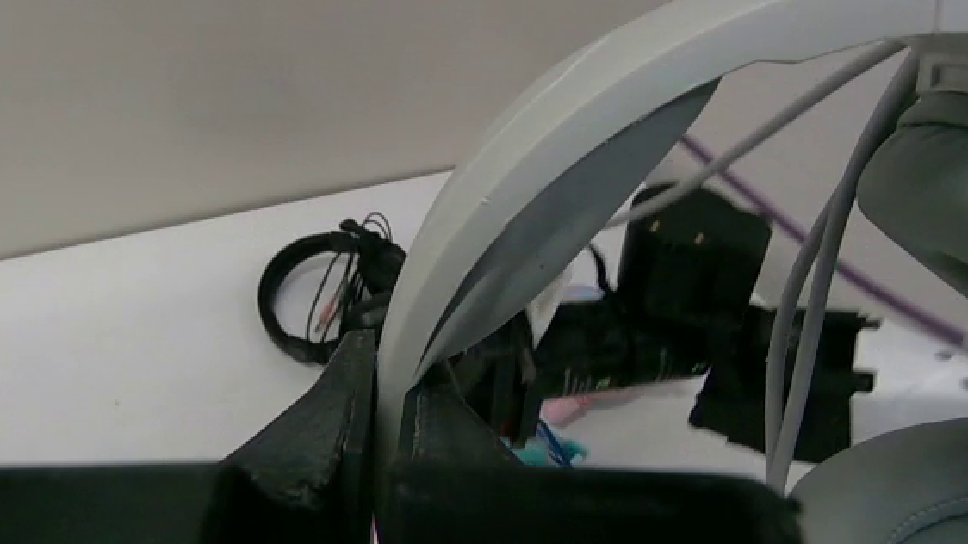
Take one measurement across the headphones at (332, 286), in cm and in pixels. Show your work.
Physical size ≈ 16.6 cm
Edges: (265, 330), (397, 246)
Apparent size = sqrt((397 - 265)^2 + (330 - 246)^2) = 156 px
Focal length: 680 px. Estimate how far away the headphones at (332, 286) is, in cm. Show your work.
Distance from the camera = focal length * physical size / apparent size = 680 * 16.6 / 156 = 72.4 cm
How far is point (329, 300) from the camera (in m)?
0.75
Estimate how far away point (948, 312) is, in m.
0.72
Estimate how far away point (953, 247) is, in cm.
11.6
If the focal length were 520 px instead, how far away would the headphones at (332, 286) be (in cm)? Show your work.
Distance from the camera = focal length * physical size / apparent size = 520 * 16.6 / 156 = 55.3 cm
